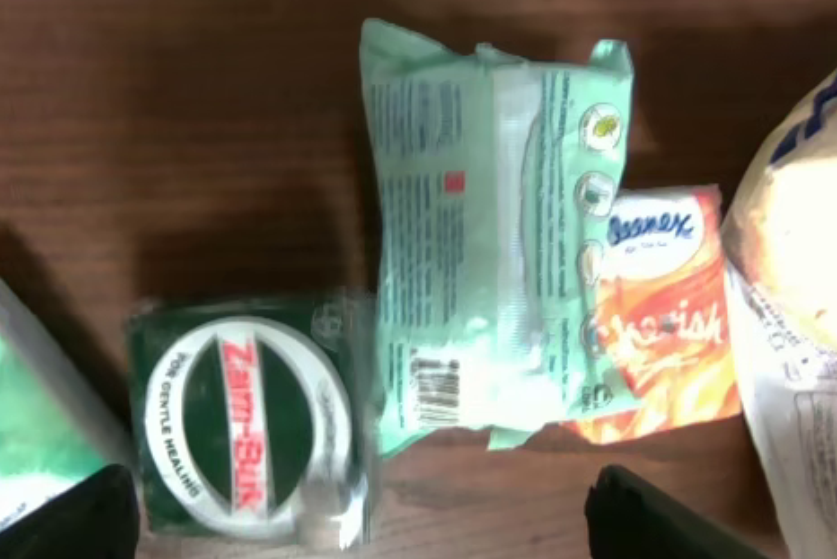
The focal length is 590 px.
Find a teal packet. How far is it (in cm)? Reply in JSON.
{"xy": [500, 128], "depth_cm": 14.8}
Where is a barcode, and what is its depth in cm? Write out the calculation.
Pixel: (435, 374)
Edge pixels: (414, 392), (458, 392)
Size in the image = 458 - 414 = 44 px
True size ≈ 1.2 cm
Depth = focal length * true size / size in the image = 590 * 1.2 / 44 = 16.1 cm
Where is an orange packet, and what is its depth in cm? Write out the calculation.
Pixel: (660, 317)
Edge pixels: (632, 194), (654, 432)
Size in the image = sqrt((654 - 632)^2 + (432 - 194)^2) = 239 px
True size ≈ 7.3 cm
Depth = focal length * true size / size in the image = 590 * 7.3 / 239 = 18.0 cm
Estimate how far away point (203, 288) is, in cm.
17.7
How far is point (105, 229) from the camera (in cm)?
17.0
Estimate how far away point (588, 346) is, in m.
0.153
